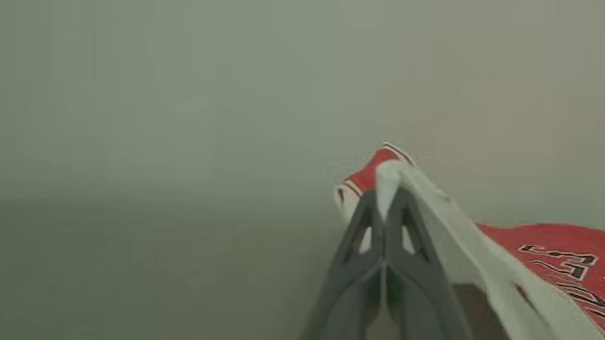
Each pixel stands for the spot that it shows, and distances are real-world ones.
**Measure the straight-line distance from the spot at pixel column 153, row 269 to the spot at pixel column 344, row 59.**
9.7 inches

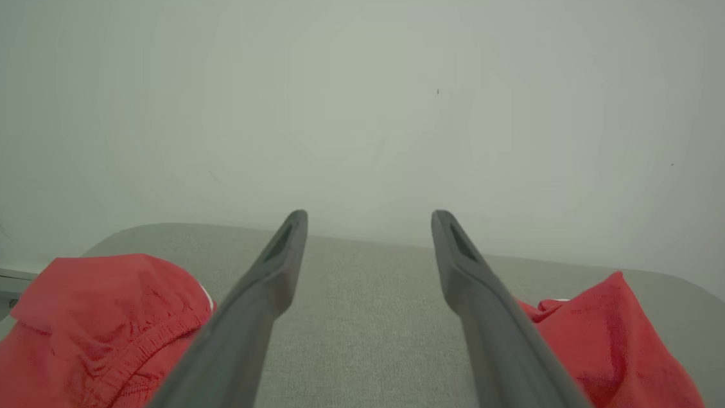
**Measure the straight-line distance from the spot at pixel column 126, row 355 to the spot at pixel column 668, row 335.**
22.8 inches

